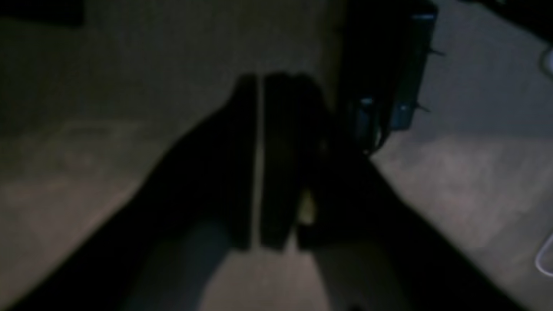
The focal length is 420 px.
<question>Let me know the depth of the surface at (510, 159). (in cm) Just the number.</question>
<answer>43.0</answer>
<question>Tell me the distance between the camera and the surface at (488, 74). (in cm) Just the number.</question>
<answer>37.8</answer>
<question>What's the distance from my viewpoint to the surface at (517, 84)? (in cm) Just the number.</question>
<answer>38.5</answer>
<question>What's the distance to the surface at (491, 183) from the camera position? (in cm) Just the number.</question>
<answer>44.7</answer>
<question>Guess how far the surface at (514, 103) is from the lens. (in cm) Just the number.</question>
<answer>39.6</answer>
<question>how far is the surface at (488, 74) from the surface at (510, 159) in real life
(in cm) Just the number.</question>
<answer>10.4</answer>
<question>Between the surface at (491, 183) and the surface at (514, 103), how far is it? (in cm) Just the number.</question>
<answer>9.4</answer>
